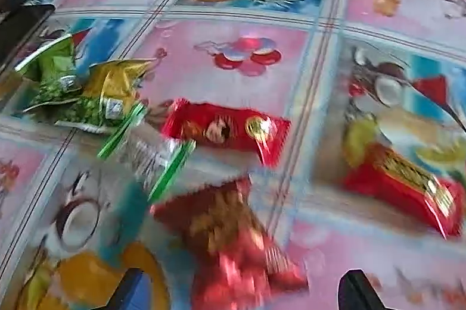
In image terms, the vertical direction the green snack packets must move to reach the crinkled red snack packet is down.
For the crinkled red snack packet at (238, 245) to end up where the red biscuit wrapper at (226, 129) is, the camera-frame move is 1 cm to the left, 6 cm up and 5 cm forward.
The side of the image the green snack packets must move toward to reach the red biscuit wrapper is the right.
